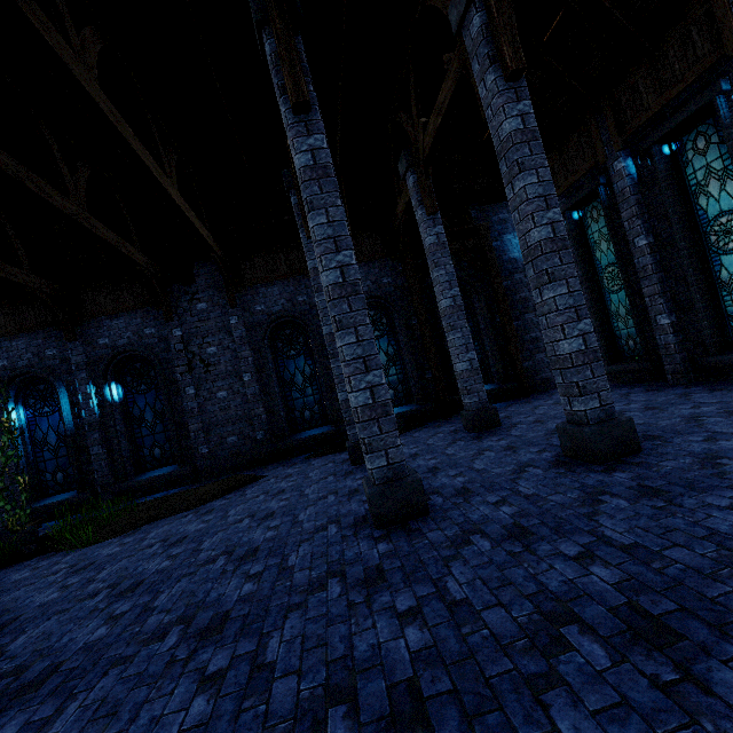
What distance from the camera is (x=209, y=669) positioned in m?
2.77

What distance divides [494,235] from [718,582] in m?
12.8

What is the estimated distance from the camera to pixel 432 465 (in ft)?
22.7

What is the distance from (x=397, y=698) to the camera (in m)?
2.12

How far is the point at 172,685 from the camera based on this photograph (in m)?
2.69

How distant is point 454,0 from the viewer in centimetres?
561

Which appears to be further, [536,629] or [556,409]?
[556,409]

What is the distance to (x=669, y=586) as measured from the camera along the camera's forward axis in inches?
96.8

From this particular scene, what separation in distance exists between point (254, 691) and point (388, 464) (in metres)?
2.64

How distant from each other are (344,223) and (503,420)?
692 centimetres

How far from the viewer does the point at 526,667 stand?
2117 mm

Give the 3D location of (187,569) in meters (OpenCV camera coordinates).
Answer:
(-2.35, 2.67, 4.80)

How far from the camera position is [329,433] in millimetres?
11875

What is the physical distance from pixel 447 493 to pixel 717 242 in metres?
7.95

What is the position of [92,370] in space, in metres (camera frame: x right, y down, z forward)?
(-8.71, 0.13, 11.63)

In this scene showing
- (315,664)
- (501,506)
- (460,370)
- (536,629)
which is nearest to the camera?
(536,629)

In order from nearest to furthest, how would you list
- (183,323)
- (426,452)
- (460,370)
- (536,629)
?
(536,629)
(426,452)
(460,370)
(183,323)

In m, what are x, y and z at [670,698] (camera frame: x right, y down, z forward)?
(1.46, 1.59, 1.76)

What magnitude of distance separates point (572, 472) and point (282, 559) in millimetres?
3889

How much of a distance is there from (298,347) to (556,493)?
9810 millimetres

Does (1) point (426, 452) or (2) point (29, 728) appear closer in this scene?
(2) point (29, 728)

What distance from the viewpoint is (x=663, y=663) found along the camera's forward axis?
76.2 inches

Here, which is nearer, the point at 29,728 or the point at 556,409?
the point at 29,728
